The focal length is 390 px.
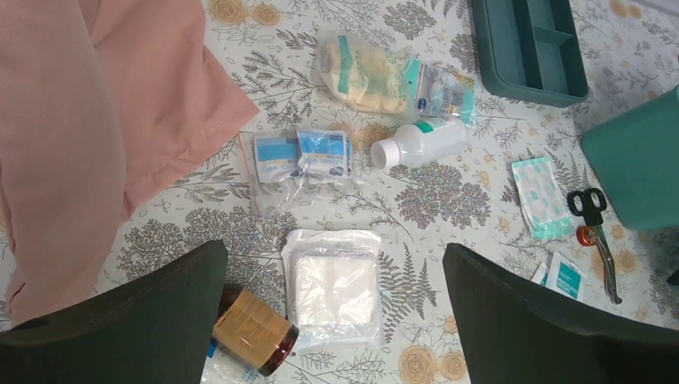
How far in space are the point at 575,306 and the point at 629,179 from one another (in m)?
0.498

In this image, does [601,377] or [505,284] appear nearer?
[601,377]

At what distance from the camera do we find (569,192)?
0.490 m

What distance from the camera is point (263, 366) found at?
288mm

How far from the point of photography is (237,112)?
1.204 ft

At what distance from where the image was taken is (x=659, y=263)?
0.506 metres

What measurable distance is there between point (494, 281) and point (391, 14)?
1.471 ft

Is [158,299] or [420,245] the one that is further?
[420,245]

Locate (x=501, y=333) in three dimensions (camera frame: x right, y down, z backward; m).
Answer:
(0.041, 0.036, -0.096)

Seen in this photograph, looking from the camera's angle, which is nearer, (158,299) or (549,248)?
(158,299)

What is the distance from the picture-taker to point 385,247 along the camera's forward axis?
38.9 cm

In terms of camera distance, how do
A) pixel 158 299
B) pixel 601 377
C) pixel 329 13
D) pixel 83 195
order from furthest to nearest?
pixel 329 13 → pixel 83 195 → pixel 158 299 → pixel 601 377

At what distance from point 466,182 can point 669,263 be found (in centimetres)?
32.7

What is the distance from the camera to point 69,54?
0.438ft

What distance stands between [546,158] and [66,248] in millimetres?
500

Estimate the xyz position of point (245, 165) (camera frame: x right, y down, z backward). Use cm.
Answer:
(-8.8, -2.4, -36.7)

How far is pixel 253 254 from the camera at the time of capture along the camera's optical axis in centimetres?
34.6

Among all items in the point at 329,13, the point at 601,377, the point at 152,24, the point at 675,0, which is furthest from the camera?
the point at 675,0

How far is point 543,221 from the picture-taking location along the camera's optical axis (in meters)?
0.455

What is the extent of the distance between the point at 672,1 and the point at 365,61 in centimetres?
67.6

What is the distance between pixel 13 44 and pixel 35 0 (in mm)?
15

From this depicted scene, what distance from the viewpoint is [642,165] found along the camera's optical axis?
0.454 meters

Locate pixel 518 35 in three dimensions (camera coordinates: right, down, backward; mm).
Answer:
(250, -219, -539)
